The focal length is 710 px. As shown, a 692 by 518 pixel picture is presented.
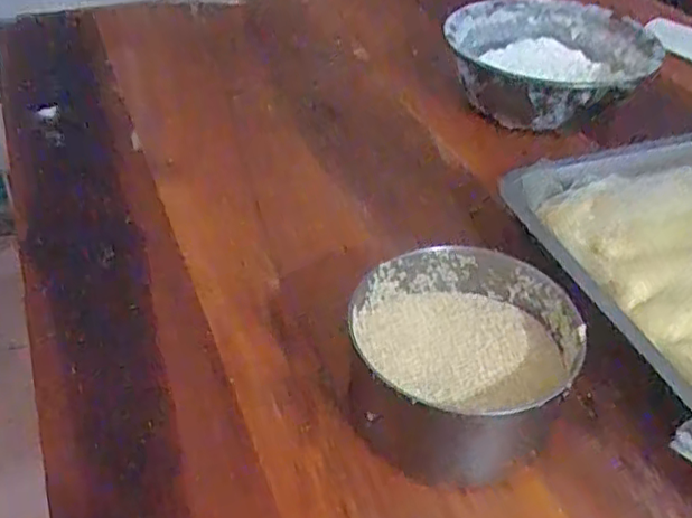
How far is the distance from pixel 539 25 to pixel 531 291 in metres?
0.479

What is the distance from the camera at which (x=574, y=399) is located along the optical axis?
402mm

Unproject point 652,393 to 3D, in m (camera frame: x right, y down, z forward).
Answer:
(0.170, 0.075, 0.396)

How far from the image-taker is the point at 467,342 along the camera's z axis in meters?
0.459

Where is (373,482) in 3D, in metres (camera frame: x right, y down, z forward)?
(0.016, 0.134, 0.424)

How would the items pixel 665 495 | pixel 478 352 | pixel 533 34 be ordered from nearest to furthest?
pixel 665 495
pixel 478 352
pixel 533 34

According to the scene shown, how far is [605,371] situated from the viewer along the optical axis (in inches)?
15.71

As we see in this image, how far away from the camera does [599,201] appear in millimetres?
571

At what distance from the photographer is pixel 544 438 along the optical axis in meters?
0.409

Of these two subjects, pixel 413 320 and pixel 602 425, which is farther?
pixel 413 320

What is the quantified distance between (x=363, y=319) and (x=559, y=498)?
0.522 ft

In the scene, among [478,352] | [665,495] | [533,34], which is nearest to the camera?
[665,495]

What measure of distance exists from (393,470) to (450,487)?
0.035 metres

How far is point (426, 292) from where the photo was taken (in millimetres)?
498

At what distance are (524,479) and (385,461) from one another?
0.266 feet

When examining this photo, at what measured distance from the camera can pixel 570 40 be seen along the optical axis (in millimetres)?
836

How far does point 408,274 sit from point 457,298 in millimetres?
41

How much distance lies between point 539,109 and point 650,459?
40.3 centimetres

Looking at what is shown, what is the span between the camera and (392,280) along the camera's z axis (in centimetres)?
47.7

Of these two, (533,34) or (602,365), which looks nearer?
(602,365)

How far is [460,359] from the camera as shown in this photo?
17.50 inches

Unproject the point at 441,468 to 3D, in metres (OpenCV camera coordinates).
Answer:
(0.057, 0.124, 0.421)
